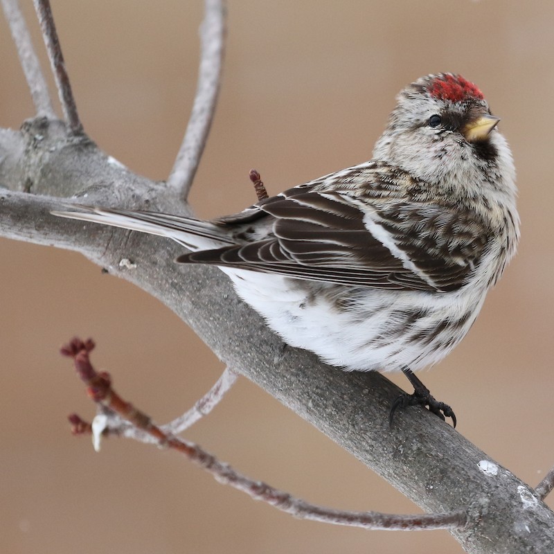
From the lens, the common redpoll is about 314mm away.
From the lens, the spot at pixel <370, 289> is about 312mm away.
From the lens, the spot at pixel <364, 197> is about 326mm away.
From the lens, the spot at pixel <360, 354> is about 306mm away.
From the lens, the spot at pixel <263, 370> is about 311mm away.
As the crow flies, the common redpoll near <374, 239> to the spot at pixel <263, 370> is 45mm.
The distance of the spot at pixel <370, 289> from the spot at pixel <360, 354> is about 18mm.
